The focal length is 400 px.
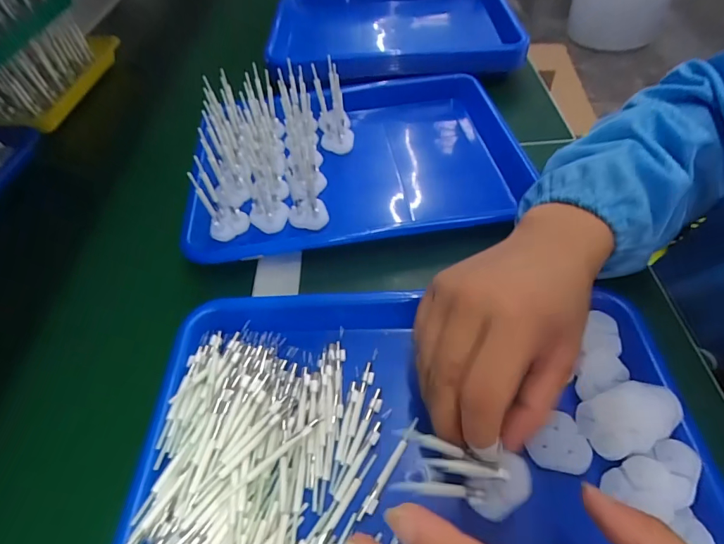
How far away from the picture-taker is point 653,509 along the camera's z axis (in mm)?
218

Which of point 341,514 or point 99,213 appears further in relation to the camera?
point 99,213

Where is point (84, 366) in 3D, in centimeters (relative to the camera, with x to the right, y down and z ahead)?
(-48.5, 16.5, 70.3)

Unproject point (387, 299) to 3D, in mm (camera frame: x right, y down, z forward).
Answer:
(19, 21, 307)

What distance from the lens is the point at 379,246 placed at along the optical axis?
377mm

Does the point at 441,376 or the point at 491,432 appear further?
the point at 441,376

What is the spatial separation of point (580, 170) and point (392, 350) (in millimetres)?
183

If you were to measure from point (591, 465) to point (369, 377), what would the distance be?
0.146 metres

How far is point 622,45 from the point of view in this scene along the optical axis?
2.186m

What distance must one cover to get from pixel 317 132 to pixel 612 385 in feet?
1.277

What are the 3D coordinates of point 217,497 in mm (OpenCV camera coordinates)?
(-83, 130, 232)

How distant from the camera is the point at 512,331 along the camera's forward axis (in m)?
0.198

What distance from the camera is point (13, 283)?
650mm

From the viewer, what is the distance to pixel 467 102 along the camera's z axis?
501 millimetres

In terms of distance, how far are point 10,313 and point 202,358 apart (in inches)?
23.49

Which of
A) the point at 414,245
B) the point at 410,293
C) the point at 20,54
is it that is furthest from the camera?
the point at 20,54

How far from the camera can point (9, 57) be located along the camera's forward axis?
1.610ft

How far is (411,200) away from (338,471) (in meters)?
0.245

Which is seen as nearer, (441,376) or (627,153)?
(441,376)

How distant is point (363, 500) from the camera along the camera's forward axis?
242 mm

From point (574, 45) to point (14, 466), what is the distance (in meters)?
2.606

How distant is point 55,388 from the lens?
688mm

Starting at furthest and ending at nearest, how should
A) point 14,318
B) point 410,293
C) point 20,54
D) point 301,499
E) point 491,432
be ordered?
point 14,318
point 20,54
point 410,293
point 301,499
point 491,432
